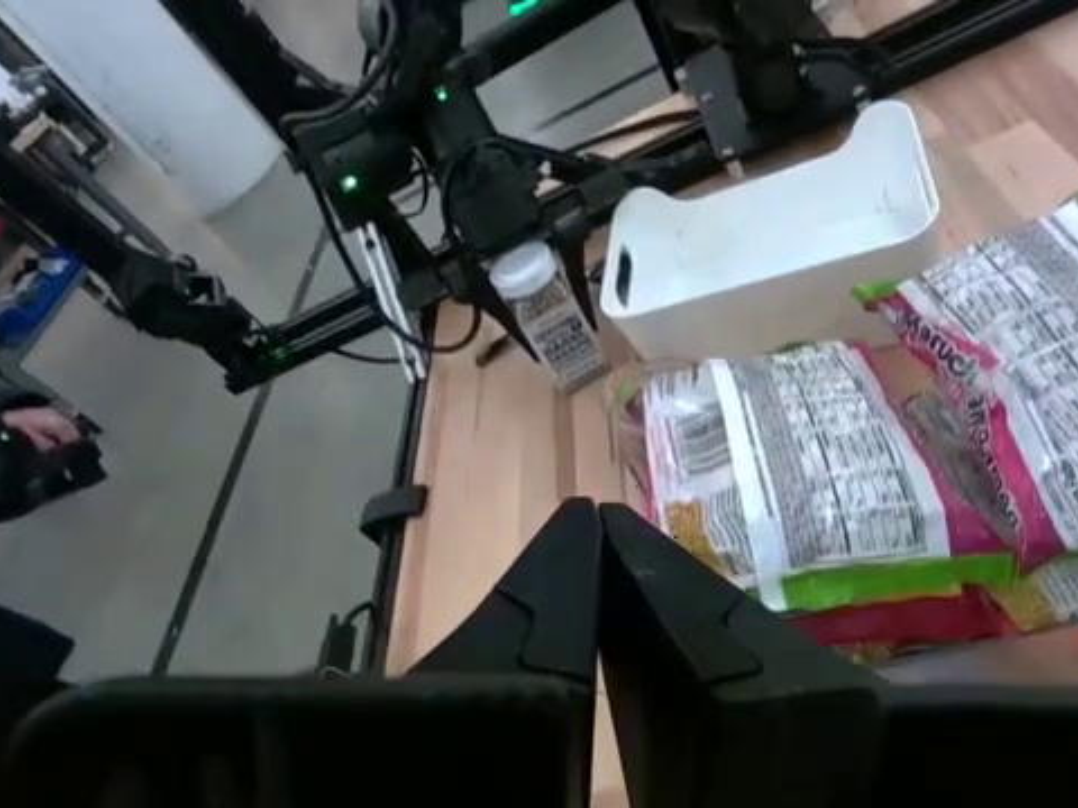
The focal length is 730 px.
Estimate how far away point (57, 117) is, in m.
4.131
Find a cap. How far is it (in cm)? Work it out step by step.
Location: (524, 272)
Endpoints: (494, 286), (554, 256)
Span in the image = √((554 - 494)² + (286 - 256)²) = 67 px
Real span ≈ 4.4 cm
Distance = focal length × real span / span in the image = 730 × 4.4 / 67 = 47.9 cm
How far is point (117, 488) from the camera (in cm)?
288.4
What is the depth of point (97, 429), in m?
3.359
